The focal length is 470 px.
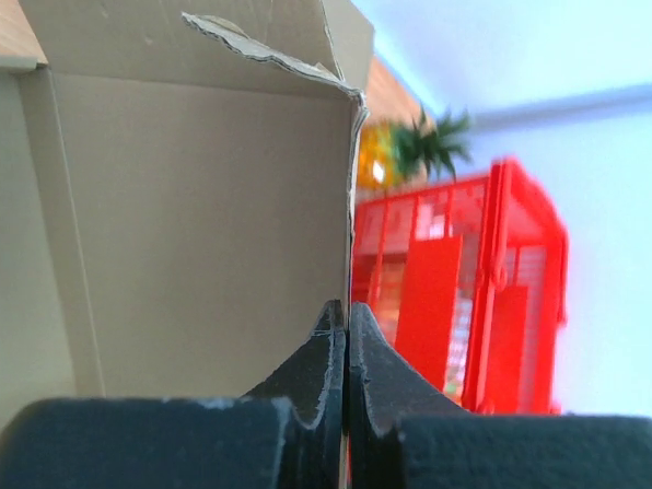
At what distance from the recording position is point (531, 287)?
771 millimetres

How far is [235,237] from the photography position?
8.41 inches

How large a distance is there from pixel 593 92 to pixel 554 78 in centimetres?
7.9

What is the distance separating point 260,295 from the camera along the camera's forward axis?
213mm

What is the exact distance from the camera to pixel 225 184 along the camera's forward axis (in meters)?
0.21

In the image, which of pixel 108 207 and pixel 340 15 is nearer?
pixel 108 207

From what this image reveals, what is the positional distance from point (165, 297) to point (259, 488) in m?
0.22

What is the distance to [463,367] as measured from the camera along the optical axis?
0.53 metres

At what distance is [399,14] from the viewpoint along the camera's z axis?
0.72 metres

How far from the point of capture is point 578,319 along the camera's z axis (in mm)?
726

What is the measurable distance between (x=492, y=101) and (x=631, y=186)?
0.964 feet

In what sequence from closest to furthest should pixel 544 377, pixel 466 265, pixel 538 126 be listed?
pixel 466 265 < pixel 544 377 < pixel 538 126

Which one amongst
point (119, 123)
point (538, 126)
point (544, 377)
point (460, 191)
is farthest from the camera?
point (538, 126)

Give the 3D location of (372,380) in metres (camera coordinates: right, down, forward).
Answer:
(0.009, 0.025, 0.085)

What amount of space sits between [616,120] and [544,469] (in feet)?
3.01

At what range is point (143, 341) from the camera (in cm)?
25.2

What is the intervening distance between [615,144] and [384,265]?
1.539 feet

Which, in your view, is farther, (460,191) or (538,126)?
(538,126)

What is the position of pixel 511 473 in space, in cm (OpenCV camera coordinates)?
(1.2, 1.5, 3.0)

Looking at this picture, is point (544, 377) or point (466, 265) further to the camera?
point (544, 377)

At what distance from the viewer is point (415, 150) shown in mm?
626

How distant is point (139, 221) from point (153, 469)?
0.726ft

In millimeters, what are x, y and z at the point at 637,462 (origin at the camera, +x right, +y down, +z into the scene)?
(21, 14, 29)
